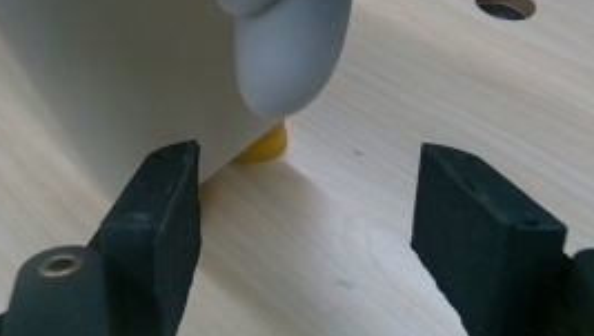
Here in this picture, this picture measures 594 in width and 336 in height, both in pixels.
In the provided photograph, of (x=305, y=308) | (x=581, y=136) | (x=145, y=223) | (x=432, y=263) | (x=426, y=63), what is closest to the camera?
(x=145, y=223)

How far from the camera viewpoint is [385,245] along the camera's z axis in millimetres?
277

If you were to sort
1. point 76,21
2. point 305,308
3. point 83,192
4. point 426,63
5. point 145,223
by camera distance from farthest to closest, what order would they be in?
point 426,63, point 83,192, point 305,308, point 76,21, point 145,223

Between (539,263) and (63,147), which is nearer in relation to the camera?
(539,263)

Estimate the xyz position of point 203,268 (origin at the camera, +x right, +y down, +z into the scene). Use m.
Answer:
(-0.051, 0.055, 0.265)

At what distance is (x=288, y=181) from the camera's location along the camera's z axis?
0.30 meters

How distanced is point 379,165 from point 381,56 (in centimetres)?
10.5

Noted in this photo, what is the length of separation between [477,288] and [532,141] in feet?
0.91

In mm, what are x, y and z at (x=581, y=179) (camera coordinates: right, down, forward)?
(175, 6, 309)

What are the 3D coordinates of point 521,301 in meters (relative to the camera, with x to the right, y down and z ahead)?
(0.034, 0.020, 0.076)

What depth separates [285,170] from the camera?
1.003 ft

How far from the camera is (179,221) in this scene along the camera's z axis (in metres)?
0.08

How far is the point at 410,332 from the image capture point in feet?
0.82

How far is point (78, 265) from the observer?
6.5 centimetres

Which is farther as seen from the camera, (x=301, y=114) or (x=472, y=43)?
(x=472, y=43)

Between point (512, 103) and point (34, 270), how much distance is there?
344mm

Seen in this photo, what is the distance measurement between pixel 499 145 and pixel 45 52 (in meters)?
0.28

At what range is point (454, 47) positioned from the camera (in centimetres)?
38.2

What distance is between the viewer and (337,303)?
10.08 inches

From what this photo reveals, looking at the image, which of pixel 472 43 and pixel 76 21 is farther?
pixel 472 43

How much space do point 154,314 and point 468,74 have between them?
1.109 ft

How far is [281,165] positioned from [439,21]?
0.652 ft

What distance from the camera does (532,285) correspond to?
75 millimetres
